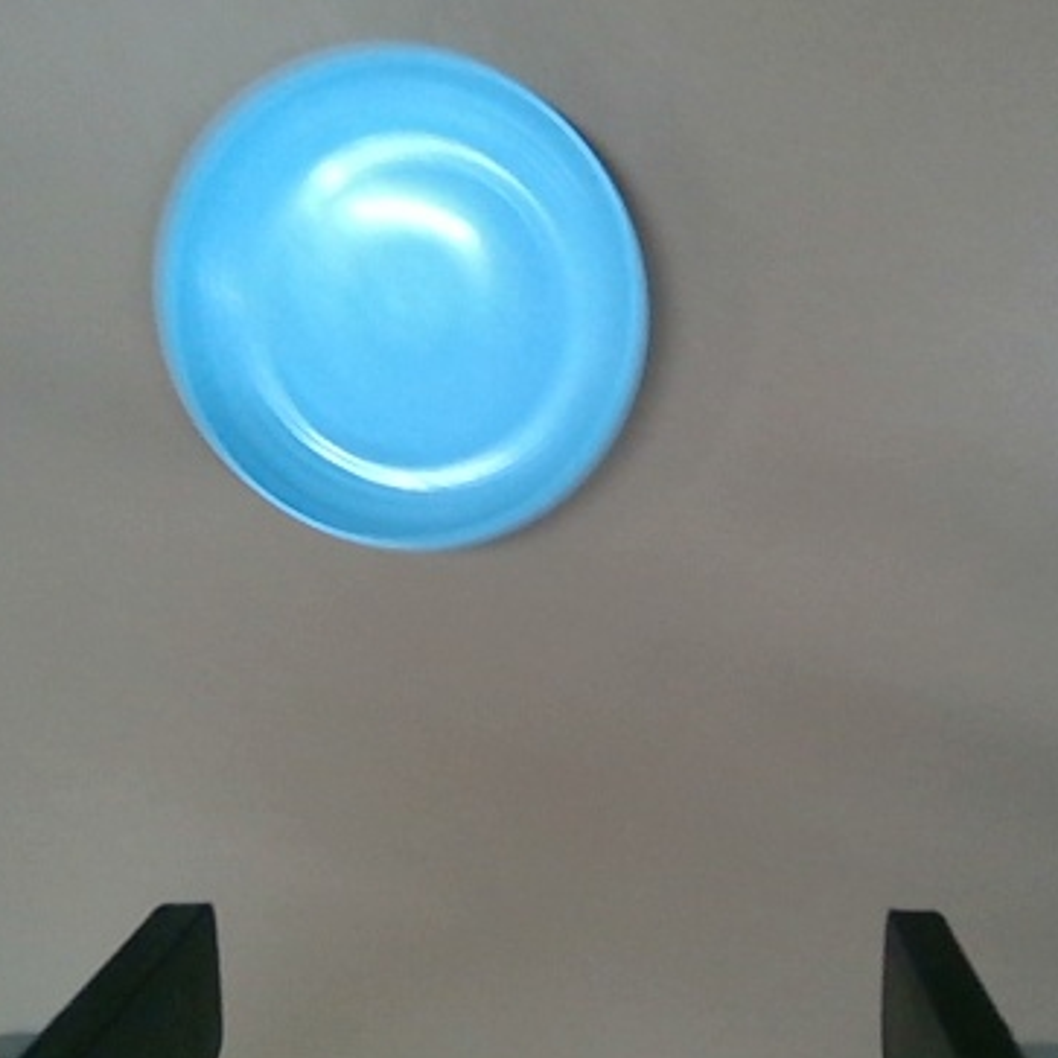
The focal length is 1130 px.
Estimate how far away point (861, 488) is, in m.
0.489
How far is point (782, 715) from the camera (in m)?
0.514
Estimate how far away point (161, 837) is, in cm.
54.9
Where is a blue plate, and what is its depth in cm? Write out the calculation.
Pixel: (400, 269)
Endpoints: (402, 48), (402, 546)
Size in the image = 546 - 48 = 498 px
Physical size ~ 20.1 cm
Depth = focal length * physical size / size in the image = 1130 * 20.1 / 498 = 45.6 cm
